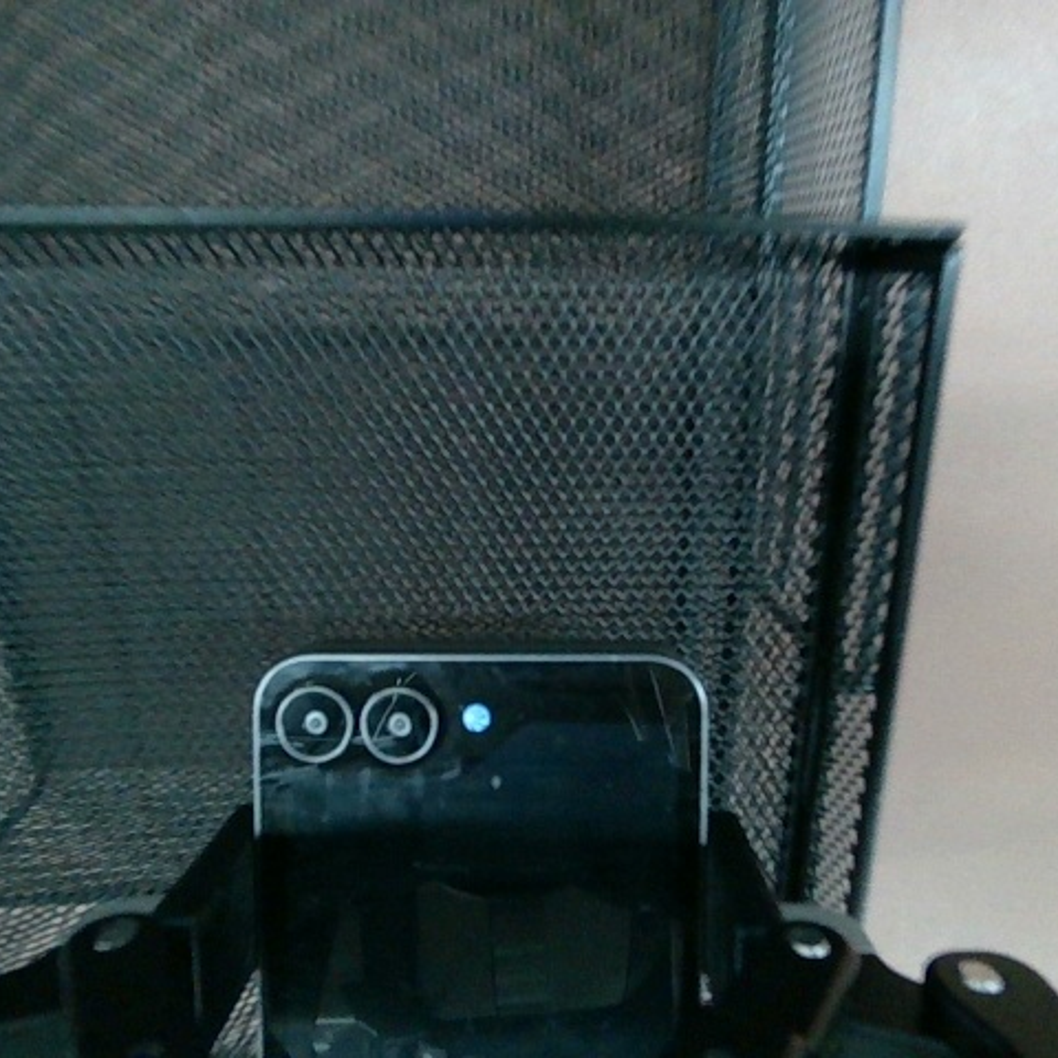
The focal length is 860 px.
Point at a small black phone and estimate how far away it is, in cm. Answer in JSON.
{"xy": [483, 821], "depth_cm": 14.0}
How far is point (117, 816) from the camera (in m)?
0.30
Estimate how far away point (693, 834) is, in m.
0.14
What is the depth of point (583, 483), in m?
0.29
